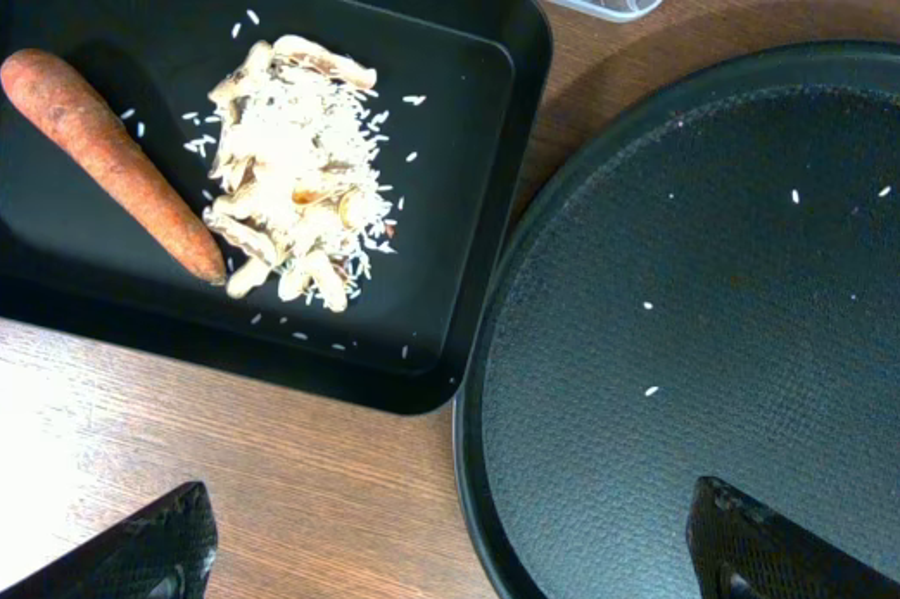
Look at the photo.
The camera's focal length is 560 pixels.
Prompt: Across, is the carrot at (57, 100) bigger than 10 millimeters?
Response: yes

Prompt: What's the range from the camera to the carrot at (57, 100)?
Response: 9.1 inches

